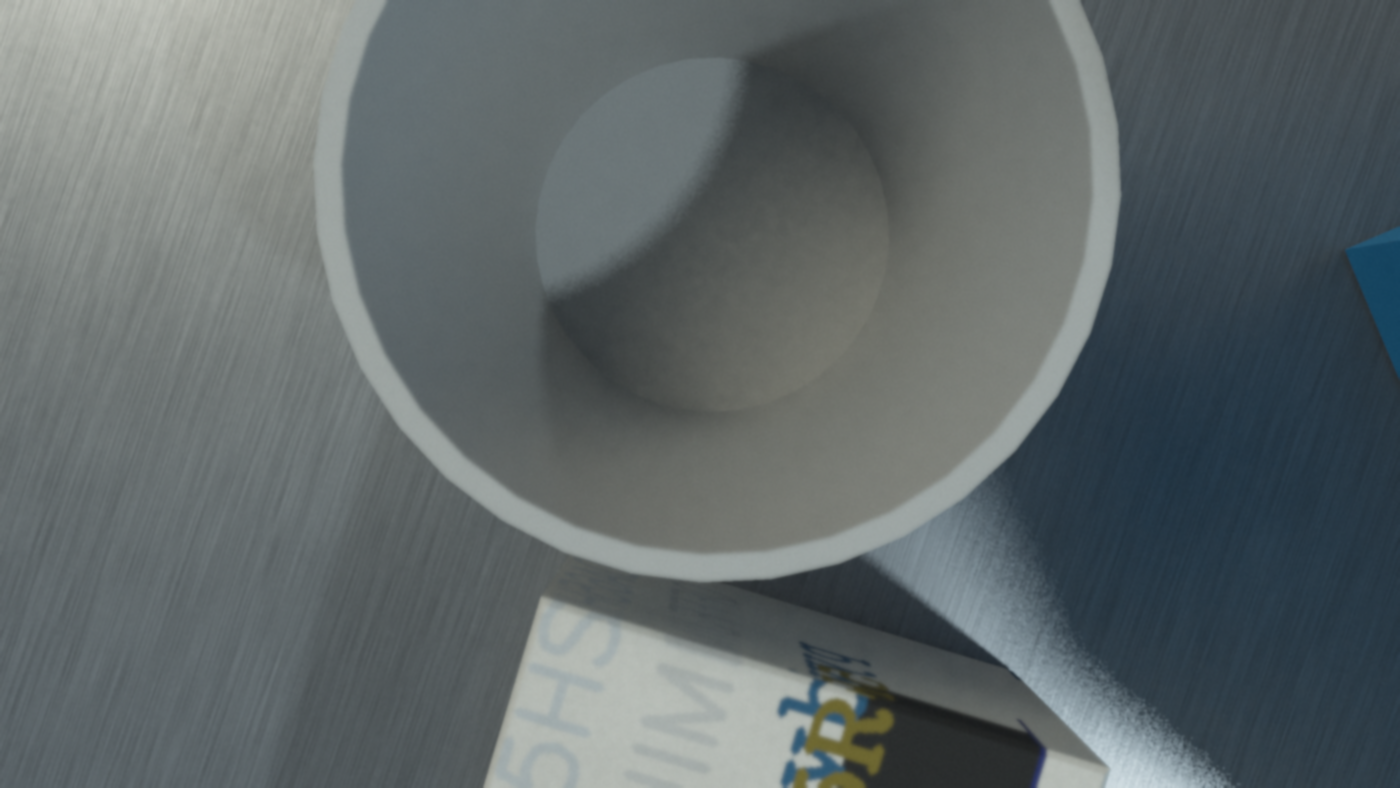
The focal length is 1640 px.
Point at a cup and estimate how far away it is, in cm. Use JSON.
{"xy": [717, 257], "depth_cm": 26.1}
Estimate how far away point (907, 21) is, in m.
0.216
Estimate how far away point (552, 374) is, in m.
0.237
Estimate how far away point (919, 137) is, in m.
0.236
